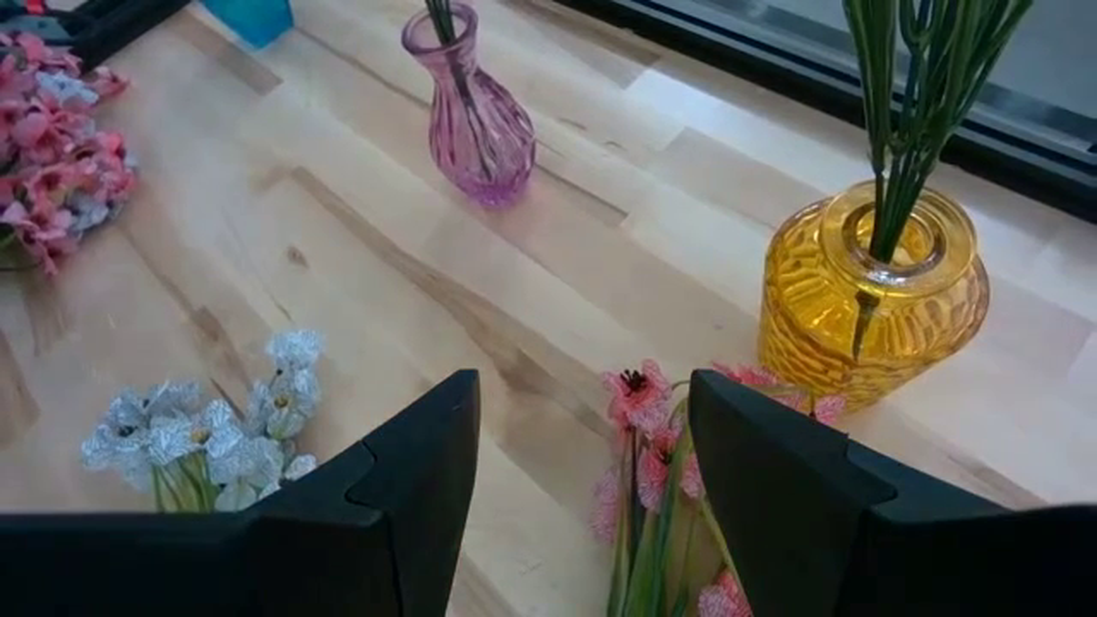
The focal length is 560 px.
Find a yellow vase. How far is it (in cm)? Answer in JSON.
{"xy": [916, 299], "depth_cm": 17.2}
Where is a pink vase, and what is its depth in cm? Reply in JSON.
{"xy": [482, 127], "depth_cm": 29.4}
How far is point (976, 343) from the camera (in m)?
0.250
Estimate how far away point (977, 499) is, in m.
0.062
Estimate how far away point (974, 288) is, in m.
0.176
